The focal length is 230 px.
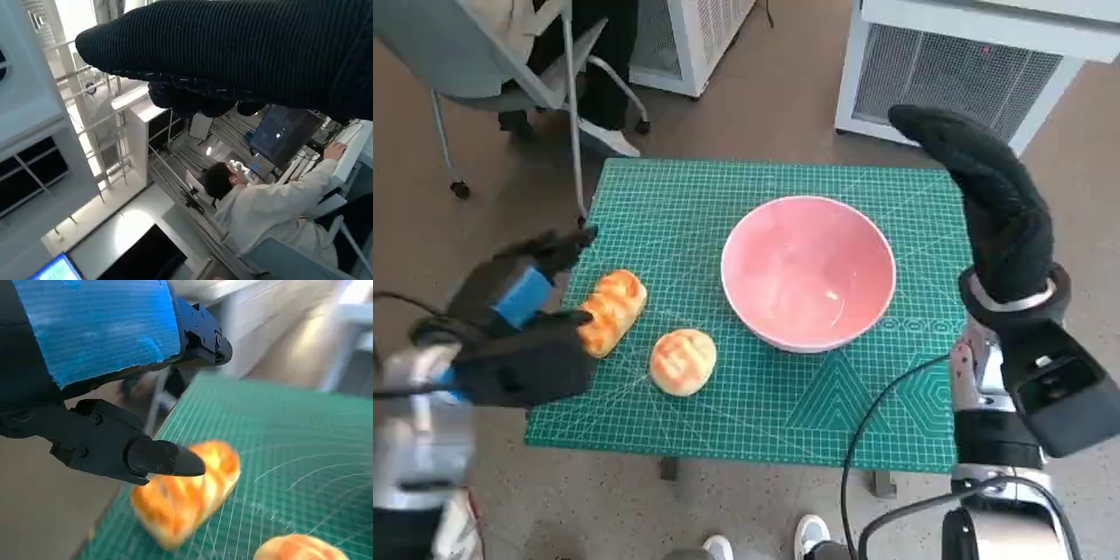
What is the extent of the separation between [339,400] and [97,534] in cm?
38.9

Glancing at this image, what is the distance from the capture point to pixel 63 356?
5.3 cm

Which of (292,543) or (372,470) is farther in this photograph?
(372,470)

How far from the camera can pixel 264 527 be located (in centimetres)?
20.6

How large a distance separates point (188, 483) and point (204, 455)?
0.111ft

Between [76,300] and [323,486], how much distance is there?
10.66 inches

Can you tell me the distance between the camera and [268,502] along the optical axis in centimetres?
22.5

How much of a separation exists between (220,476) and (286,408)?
0.195m

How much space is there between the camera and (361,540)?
19.8 centimetres

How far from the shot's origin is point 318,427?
0.311 m

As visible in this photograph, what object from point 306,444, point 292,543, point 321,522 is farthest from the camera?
point 306,444

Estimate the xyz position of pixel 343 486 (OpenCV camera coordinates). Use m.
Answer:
(0.167, 0.069, 0.240)

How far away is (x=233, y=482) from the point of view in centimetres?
21.7

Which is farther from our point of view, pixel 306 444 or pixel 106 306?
pixel 306 444

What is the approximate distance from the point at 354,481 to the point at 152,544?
222 mm

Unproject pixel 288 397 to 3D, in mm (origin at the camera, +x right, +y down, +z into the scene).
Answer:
(167, -40, 368)

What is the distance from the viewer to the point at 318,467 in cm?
25.9

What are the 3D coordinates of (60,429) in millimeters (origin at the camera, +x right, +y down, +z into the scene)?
(-40, 3, 73)

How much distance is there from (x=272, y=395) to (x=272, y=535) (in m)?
0.232

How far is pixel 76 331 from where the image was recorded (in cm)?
5.3

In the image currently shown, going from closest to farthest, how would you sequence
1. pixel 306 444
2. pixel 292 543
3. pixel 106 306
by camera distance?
pixel 106 306 < pixel 292 543 < pixel 306 444

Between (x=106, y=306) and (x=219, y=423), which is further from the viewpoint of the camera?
(x=219, y=423)

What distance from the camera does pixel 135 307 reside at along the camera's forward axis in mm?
61
